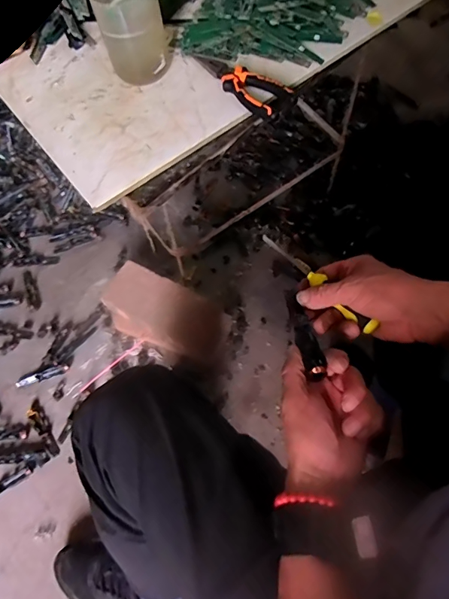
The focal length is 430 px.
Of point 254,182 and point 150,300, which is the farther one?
point 254,182

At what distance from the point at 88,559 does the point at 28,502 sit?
0.160m

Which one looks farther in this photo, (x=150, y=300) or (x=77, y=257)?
(x=77, y=257)

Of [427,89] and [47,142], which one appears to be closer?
[47,142]

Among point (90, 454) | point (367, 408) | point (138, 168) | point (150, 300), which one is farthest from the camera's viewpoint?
point (150, 300)

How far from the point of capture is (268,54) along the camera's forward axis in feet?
1.801

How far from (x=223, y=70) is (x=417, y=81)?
718 mm

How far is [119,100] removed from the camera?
1.748 feet

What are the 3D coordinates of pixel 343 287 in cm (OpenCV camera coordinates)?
(10.9, -1.1, 39.1)

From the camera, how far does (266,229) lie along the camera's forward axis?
937 mm

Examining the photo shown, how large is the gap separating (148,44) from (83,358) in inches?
22.73

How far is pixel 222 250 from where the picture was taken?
93.0 cm

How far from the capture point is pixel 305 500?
321 millimetres

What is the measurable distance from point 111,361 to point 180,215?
1.174ft

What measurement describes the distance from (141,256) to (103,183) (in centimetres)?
47.1

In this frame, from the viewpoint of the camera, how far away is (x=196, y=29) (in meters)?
0.562

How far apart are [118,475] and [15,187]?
83.1 centimetres

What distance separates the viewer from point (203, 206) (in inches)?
38.19

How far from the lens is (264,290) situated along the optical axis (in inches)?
35.44

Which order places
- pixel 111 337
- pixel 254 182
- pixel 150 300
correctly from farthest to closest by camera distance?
pixel 254 182 > pixel 111 337 > pixel 150 300

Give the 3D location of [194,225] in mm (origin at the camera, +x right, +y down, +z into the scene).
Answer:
(-67, -166, 962)

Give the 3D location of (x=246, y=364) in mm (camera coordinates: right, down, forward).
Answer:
(42, 125, 829)

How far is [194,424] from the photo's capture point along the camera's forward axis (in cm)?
39.0
